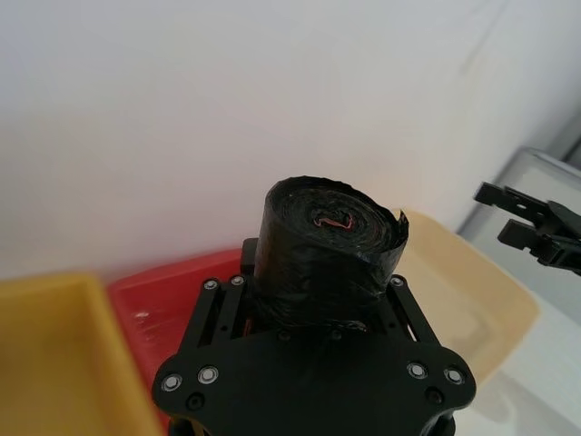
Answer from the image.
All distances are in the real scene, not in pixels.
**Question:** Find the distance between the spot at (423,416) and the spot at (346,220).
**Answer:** Roughly 0.065 m in a straight line.

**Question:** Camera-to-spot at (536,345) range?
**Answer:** 0.607 m from the camera.

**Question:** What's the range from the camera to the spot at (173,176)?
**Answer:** Looks like 0.284 m.

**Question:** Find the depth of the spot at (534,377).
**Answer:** Somewhere near 0.537 m.

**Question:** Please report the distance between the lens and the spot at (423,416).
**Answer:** Estimated at 0.092 m.

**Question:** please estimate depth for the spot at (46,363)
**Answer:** Looks like 0.275 m.

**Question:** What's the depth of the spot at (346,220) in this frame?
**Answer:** Its depth is about 0.129 m.

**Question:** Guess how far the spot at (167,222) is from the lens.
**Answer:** Maybe 0.306 m.

